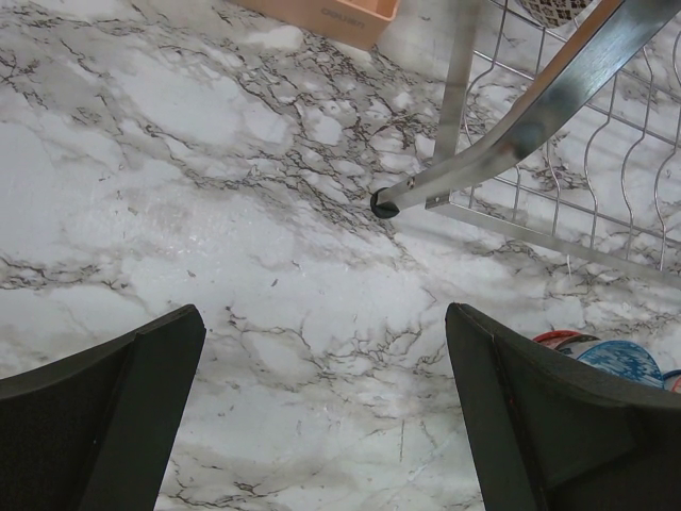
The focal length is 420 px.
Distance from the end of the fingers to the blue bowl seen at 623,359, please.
8.8 inches

